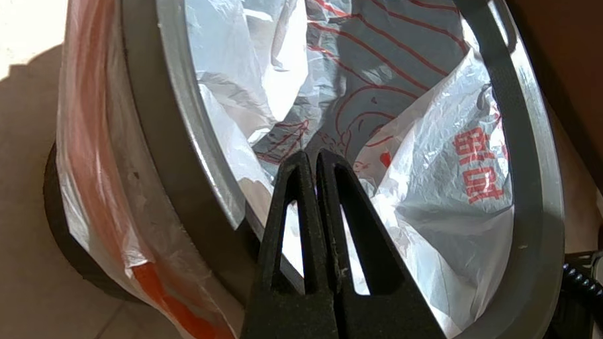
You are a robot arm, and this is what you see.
Prompt: Estimate the real-world distance between point (330, 202) and point (329, 170). Don't use digits.
Response: one centimetre

Prompt: Given point (576, 94) and point (329, 170), return the one closer to the camera.
Response: point (329, 170)

Prompt: Which is closer to the camera if you compare point (324, 320) and point (330, 202)?
Response: point (324, 320)

Prompt: Give me the depth of point (539, 144). Don't use digits.
Response: twenty-five centimetres

Prompt: Compute the depth of point (146, 210) in camera coordinates. Don't use digits.
Response: eleven centimetres

Prompt: Estimate the distance between the camera and point (363, 86). Don't use digits.
Response: twenty-eight centimetres

Prompt: For the log: distance between point (363, 86) and point (146, 210)? Don't use digits.
Response: twenty centimetres

Prompt: How far is point (576, 94) away from point (539, 144)? Don't use digits.
Response: ninety-nine centimetres

